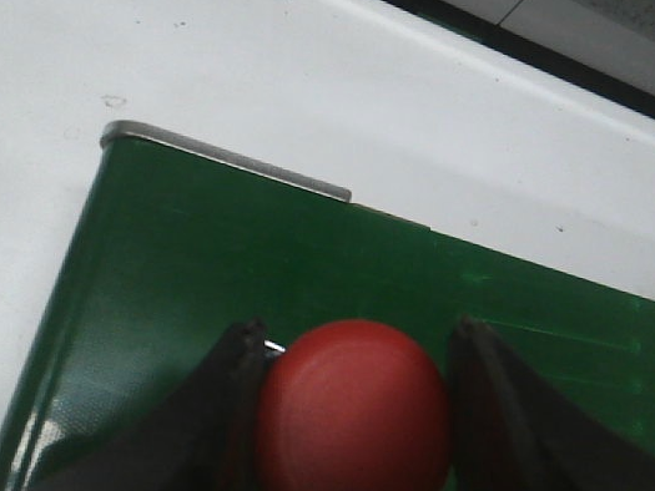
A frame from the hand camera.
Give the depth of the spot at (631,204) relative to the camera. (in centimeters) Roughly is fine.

36 centimeters

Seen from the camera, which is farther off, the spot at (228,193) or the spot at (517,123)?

the spot at (517,123)

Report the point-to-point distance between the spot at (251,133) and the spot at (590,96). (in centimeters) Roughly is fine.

22 centimeters

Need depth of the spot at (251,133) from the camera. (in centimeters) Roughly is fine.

28 centimeters

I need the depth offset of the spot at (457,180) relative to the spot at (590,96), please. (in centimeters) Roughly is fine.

-6 centimeters

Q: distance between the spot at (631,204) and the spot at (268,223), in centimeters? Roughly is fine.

26 centimeters

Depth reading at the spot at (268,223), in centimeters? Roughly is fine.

20 centimeters

